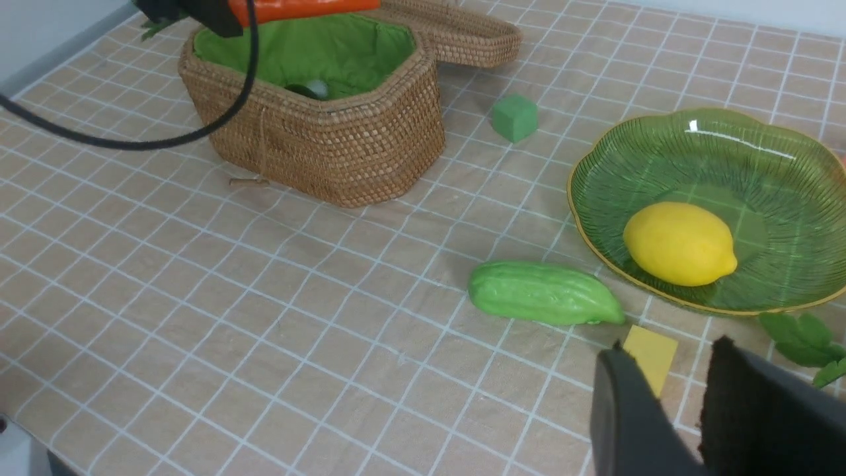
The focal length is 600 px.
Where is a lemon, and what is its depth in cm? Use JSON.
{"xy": [677, 237], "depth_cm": 48.4}
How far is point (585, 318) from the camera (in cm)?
49.2
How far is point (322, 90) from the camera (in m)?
0.703
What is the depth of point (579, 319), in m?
0.492
